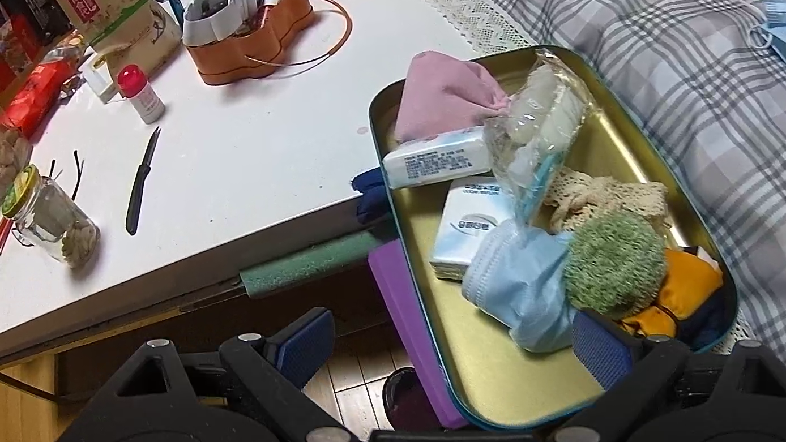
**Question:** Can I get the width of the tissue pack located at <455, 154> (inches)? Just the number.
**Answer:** 1.2

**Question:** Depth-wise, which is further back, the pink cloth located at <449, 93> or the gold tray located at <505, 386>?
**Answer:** pink cloth

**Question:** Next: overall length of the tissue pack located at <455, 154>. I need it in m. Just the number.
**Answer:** 0.071

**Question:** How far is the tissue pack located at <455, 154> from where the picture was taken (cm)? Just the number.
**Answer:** 27.8

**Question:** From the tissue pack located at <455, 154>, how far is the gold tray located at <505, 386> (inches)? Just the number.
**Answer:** 6.0

